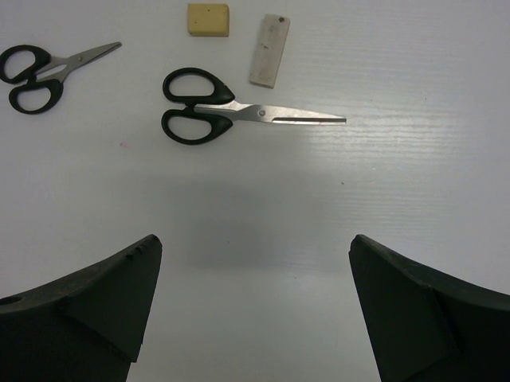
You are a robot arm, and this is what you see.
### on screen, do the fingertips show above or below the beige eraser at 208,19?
below

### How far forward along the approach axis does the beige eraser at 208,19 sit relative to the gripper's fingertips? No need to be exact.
roughly 0.19 m

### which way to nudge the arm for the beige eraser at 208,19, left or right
left

